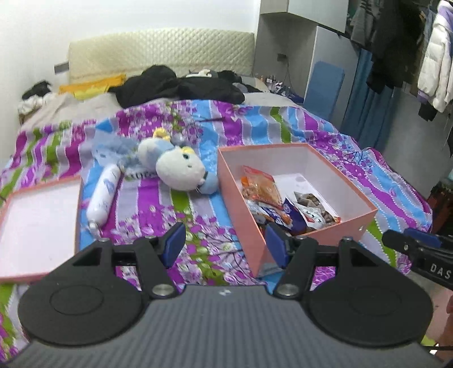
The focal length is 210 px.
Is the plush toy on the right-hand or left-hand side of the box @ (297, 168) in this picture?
Left.
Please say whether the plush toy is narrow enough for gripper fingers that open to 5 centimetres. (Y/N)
N.
